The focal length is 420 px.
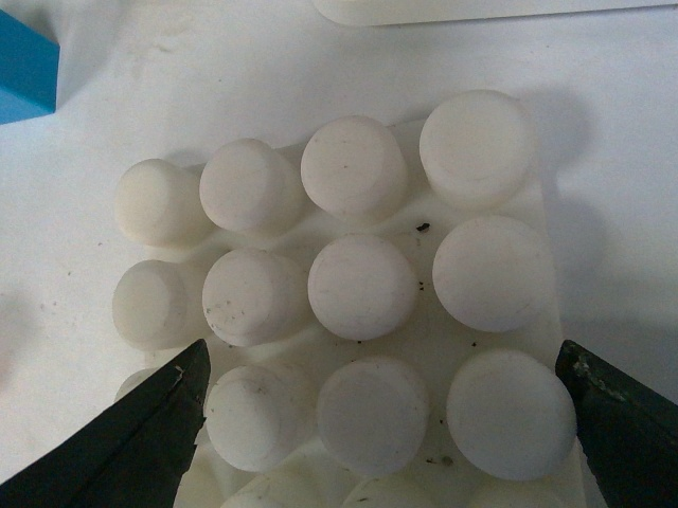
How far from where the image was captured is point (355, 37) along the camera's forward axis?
0.421 feet

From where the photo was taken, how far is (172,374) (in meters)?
0.087

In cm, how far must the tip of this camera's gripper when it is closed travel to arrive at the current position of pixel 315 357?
2.2

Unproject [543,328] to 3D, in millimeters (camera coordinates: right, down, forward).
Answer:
(47, 16, 97)

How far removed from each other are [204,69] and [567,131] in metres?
0.118

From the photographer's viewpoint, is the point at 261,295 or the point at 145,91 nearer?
the point at 261,295

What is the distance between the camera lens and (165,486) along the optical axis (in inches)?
3.23

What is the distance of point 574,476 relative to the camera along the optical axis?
0.089 meters

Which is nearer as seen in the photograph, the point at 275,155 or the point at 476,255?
the point at 476,255

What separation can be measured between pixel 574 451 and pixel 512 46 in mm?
101

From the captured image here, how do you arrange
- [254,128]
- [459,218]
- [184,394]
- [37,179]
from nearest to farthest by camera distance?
[184,394] → [459,218] → [254,128] → [37,179]

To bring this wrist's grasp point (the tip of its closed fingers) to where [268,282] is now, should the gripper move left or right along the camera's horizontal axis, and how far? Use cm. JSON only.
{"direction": "left", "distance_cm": 2.5}

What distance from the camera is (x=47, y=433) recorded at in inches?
6.20

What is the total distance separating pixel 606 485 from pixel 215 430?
85 millimetres

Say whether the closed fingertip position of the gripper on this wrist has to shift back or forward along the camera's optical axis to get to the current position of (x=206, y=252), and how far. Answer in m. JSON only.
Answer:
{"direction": "forward", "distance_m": 0.031}

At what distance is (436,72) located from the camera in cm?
12.0

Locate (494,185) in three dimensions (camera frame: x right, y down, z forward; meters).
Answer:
(0.033, -0.016, 0.090)

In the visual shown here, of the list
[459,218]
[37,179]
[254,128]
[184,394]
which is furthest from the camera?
[37,179]

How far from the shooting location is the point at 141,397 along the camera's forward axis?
7.8cm

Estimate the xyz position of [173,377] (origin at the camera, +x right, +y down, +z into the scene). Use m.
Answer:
(-0.034, 0.024, 0.086)

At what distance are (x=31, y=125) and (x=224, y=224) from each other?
12.3 centimetres

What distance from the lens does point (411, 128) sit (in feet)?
0.384

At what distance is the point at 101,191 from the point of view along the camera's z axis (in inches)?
6.24

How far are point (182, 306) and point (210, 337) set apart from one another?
0.015 metres

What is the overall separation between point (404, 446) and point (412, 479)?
0.019m

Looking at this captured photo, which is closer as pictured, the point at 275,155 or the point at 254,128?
the point at 275,155

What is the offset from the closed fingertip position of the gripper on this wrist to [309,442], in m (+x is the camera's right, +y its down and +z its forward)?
(-0.016, 0.026, 0.010)
